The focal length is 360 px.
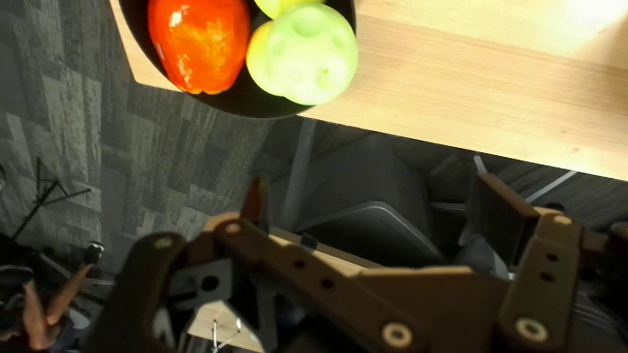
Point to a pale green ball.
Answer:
(314, 56)

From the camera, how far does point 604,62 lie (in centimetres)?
28.0

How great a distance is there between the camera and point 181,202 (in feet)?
6.074

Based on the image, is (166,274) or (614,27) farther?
(614,27)

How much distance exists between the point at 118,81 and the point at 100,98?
0.146 meters

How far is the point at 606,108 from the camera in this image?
30.7cm

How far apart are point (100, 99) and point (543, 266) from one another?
1680 mm

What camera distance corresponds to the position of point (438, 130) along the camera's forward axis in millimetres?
352

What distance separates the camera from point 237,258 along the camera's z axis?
0.100 meters

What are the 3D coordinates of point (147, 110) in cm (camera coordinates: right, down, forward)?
(-66.4, -27.2, 143.1)

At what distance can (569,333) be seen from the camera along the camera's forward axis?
7.0cm

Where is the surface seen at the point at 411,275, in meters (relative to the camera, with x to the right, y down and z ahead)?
(0.025, 0.025, 0.093)

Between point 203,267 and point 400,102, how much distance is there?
0.278 m

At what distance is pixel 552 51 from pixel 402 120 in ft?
0.424

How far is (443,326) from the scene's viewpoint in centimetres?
7.7

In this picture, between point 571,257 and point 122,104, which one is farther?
point 122,104

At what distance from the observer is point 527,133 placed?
1.111 ft

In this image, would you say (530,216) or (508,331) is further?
(530,216)
